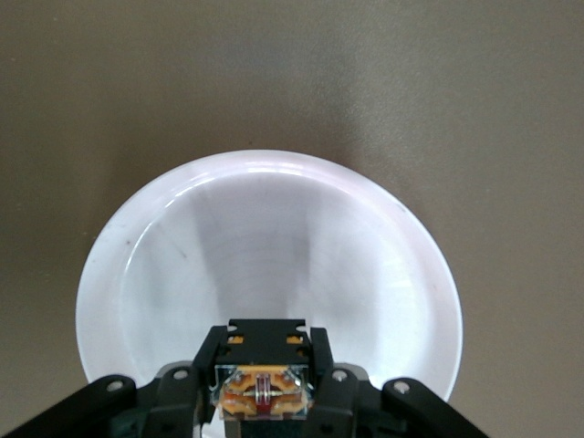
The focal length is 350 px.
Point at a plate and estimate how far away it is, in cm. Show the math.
Location: (244, 233)
Edges: (85, 262), (452, 279)
Span in the image = √((452 − 85)² + (279 − 262)²) = 367 px
True span ≈ 17.1 cm
Depth = focal length × true span / span in the image = 350 × 17.1 / 367 = 16.3 cm
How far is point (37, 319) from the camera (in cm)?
19.5
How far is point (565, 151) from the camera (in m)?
0.16
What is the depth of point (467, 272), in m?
0.18
